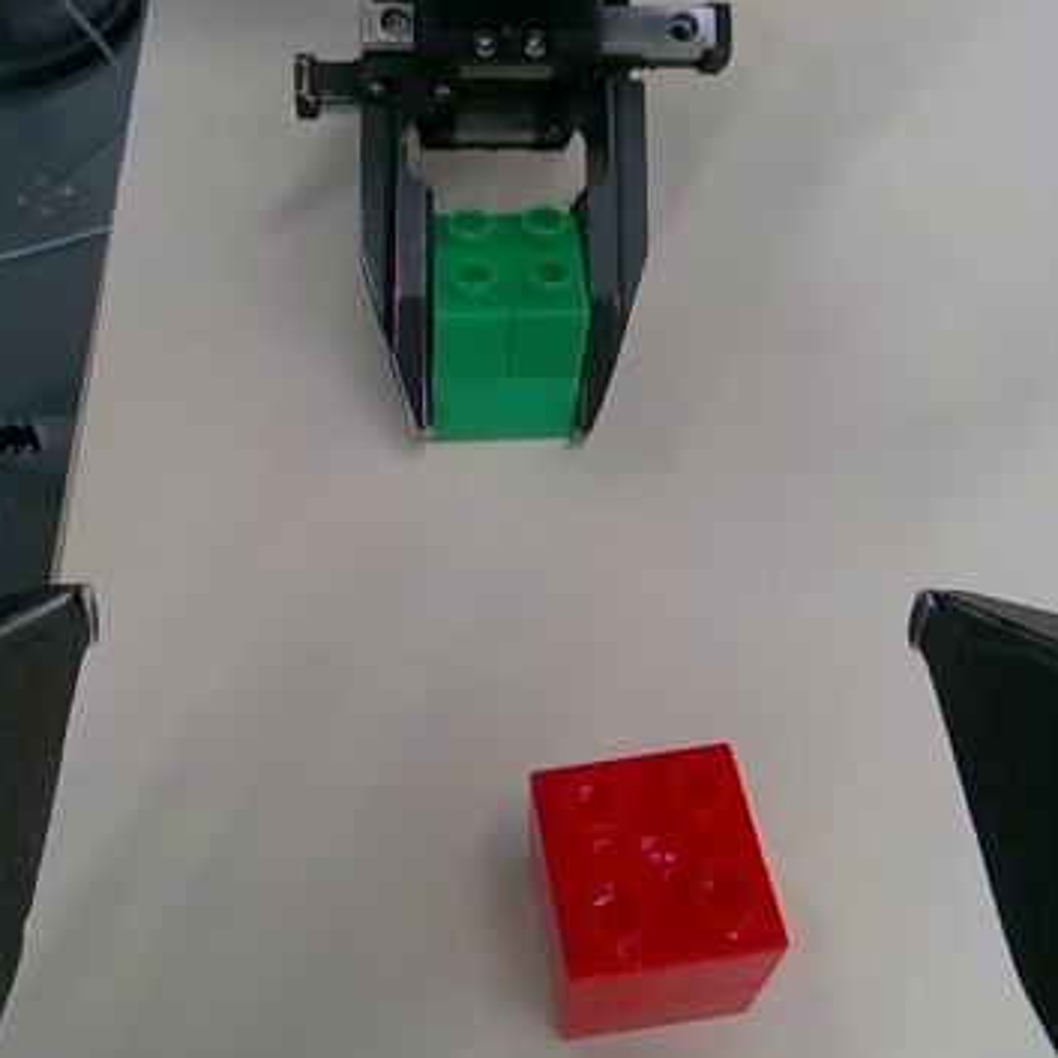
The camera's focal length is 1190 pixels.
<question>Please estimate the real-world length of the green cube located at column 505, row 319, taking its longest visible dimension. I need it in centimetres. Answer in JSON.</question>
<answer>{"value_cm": 4.6}</answer>
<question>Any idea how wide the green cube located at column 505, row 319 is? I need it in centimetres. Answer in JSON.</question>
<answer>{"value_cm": 2.9}</answer>
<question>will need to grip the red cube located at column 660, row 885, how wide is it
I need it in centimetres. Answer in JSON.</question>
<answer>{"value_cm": 3.0}</answer>
